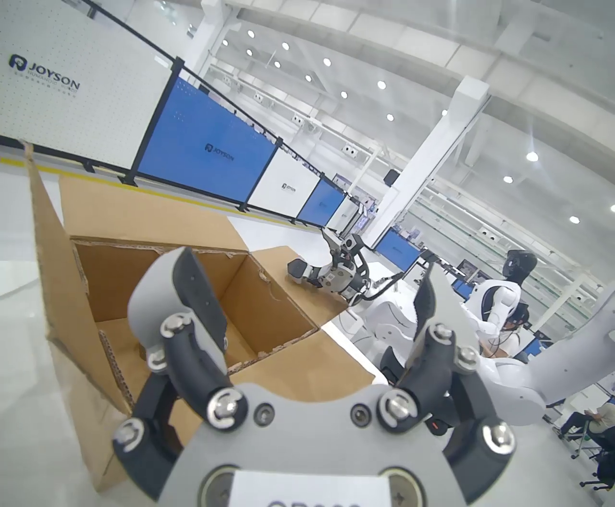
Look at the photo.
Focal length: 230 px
- how far away is pixel (x=163, y=164) from pixel (x=121, y=156)
Use metres. Tell me briefly.
- approx 0.37 m
- From this vantage point, how far off is pixel (x=228, y=488) (metres)? Tell me briefly.
- Maybe 0.05 m.
- What's the straight distance from pixel (x=248, y=19) over to pixel (x=172, y=70) (metres)? Tell me briefly.
- They're about 6.93 m apart.
